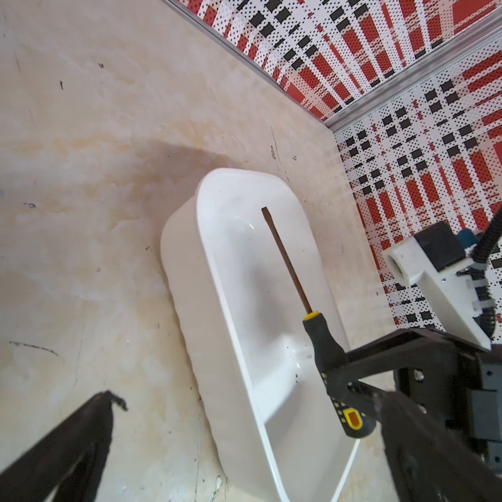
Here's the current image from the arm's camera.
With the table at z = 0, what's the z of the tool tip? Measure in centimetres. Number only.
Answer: 11.5
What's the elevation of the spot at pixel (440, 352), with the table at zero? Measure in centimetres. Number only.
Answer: 15.2
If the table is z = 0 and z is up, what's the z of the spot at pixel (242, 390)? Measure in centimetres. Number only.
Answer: 5.9
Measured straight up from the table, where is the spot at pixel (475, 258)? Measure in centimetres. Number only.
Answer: 18.9
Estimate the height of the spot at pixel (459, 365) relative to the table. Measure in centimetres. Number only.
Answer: 16.0
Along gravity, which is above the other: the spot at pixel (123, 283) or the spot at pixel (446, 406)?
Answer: spot at pixel (446, 406)
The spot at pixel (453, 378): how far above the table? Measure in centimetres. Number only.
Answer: 15.4
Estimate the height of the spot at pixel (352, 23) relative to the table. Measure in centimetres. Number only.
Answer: 15.4
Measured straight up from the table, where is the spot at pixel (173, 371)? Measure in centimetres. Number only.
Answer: 0.0
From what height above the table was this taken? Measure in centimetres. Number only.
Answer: 18.8
